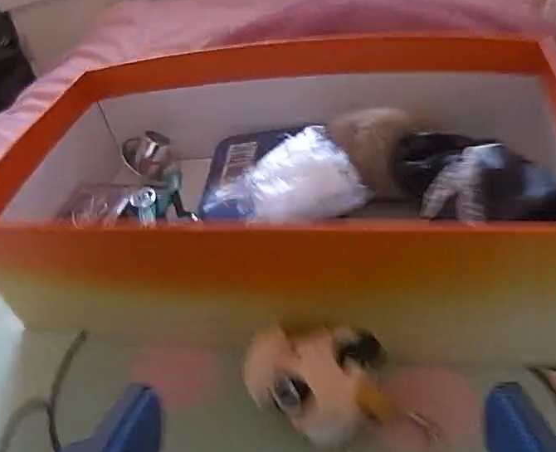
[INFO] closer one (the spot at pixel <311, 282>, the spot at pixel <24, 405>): spot at pixel <311, 282>
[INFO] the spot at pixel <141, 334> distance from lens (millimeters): 199
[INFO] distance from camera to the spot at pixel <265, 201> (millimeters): 185
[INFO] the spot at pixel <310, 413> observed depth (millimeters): 142
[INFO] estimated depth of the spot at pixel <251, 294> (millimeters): 158
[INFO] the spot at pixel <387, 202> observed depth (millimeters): 222
